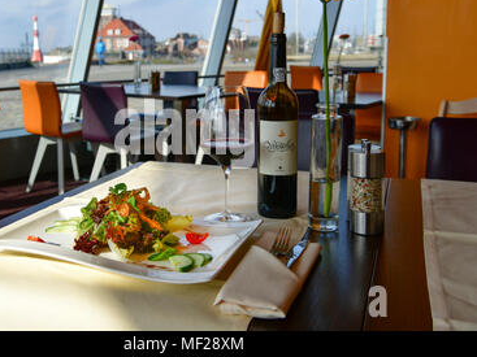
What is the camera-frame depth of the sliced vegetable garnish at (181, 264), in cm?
71.0
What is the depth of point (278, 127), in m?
0.910
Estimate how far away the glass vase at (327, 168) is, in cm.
89.2
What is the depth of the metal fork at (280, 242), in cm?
78.3
